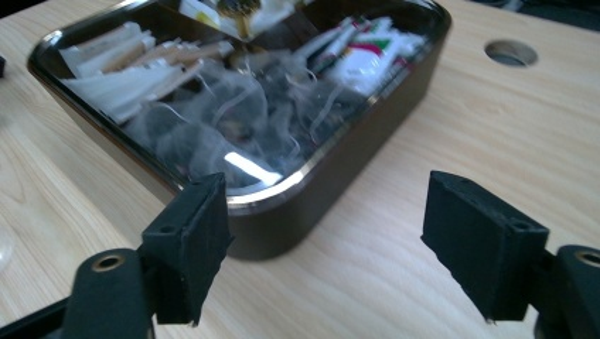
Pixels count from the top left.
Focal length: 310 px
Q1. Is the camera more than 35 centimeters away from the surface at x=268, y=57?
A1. no

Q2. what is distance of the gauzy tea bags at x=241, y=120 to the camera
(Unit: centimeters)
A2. 19.9

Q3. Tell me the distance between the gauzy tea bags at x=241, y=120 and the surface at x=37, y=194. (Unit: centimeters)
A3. 16.9

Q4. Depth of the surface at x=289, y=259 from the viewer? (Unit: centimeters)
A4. 19.2

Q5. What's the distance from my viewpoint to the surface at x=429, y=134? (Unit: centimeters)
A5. 25.0

